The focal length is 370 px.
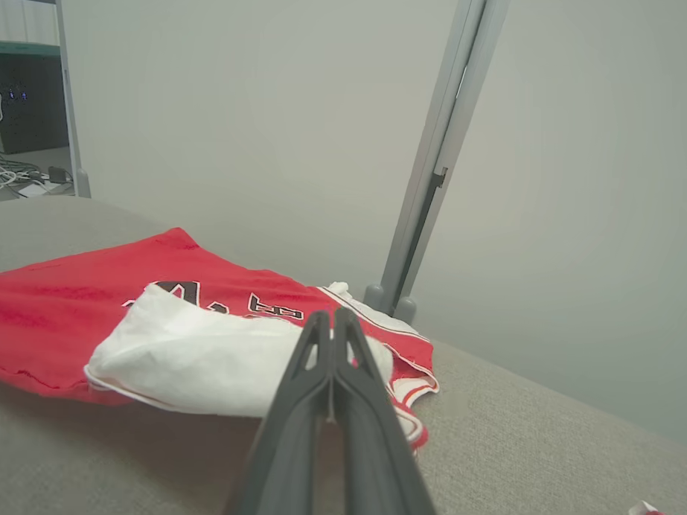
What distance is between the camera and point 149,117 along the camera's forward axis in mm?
885

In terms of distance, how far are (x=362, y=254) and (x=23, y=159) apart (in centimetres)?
177.7

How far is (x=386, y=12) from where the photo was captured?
0.63 m

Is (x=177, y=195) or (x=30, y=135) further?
(x=30, y=135)

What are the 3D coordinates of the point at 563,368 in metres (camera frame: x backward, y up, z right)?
(-0.645, -0.197, 0.386)

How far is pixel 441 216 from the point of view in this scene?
2.193 feet

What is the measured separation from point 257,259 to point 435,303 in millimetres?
422

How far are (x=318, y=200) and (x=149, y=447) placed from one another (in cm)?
59.5

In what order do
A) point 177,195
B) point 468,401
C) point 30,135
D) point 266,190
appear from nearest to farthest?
point 468,401 < point 266,190 < point 177,195 < point 30,135

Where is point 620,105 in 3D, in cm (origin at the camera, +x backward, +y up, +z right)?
(-53.1, 21.0, 38.3)

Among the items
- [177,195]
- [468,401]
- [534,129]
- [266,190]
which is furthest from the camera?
[177,195]

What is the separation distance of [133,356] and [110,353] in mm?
18

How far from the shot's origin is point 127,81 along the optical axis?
0.88m

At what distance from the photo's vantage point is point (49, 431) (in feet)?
0.71

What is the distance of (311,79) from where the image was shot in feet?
2.31

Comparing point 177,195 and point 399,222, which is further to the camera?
point 177,195

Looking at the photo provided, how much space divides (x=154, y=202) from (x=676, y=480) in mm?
1088

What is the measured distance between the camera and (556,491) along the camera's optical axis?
26.4 cm

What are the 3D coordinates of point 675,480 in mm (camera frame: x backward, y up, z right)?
(-301, -191, 285)

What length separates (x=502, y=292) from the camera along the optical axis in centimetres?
65.6

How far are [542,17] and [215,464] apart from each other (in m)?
0.68

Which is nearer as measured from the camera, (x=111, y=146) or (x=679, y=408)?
(x=679, y=408)

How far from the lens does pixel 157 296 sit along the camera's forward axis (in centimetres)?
16.6
